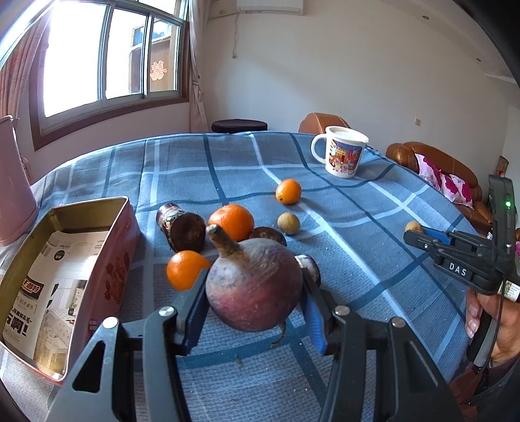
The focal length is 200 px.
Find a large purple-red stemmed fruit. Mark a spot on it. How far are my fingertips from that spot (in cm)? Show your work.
Where the fingertips would meet: pixel (253, 273), depth ≈ 13.1 cm
Large purple-red stemmed fruit: pixel (253, 281), depth ≈ 8.0 cm
Forward = object depth - fingertip depth = 8.0 - 13.1 = -5.1 cm
Right of the fingertips ≈ 0.0 cm
Down from the fingertips ≈ -1.0 cm
Distance = sqrt(forward^2 + right^2 + down^2) = sqrt((-5.1)^2 + 0.0^2 + (-1.0)^2) = 5.2 cm
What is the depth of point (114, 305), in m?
0.123
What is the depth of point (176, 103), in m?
1.725
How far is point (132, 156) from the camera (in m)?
0.331
